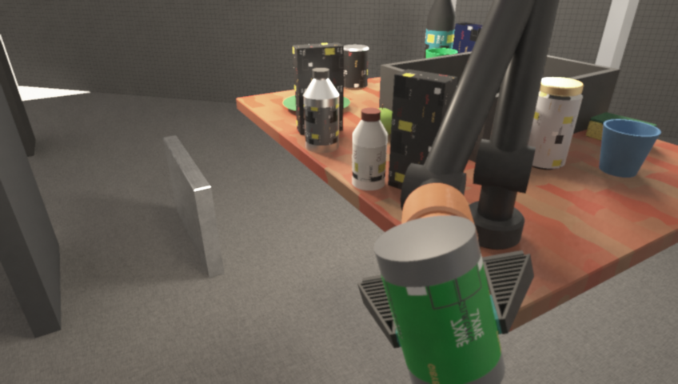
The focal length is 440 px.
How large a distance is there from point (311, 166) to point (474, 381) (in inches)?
24.58

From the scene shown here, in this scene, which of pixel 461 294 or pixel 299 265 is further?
pixel 299 265

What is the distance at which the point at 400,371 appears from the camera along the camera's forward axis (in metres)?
1.467

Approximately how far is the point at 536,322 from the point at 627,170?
3.593 feet

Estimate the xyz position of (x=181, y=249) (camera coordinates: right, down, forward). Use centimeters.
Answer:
(-74.2, 26.9, 207.6)

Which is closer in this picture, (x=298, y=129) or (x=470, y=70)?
(x=470, y=70)

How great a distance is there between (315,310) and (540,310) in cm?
130.5

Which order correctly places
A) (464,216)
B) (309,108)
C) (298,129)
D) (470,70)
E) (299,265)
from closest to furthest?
(464,216) → (470,70) → (309,108) → (298,129) → (299,265)

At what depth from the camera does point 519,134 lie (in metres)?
0.518

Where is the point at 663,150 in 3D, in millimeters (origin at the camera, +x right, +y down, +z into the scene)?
(624, -81, 851)

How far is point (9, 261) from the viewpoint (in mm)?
1442

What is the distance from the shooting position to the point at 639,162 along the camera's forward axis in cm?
73.0

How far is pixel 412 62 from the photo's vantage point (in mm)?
988

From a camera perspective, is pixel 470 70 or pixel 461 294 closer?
pixel 461 294

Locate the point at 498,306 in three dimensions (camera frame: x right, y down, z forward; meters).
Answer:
(0.095, 0.068, 0.265)

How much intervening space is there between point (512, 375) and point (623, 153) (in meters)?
0.993

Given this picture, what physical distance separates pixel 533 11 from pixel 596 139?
512 mm

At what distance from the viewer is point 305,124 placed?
0.831 metres

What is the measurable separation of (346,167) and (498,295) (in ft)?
1.727

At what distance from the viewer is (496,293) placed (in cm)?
27.4

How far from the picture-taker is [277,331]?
162.3 cm

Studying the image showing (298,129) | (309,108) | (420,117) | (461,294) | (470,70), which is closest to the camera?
(461,294)

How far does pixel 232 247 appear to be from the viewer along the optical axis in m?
2.088
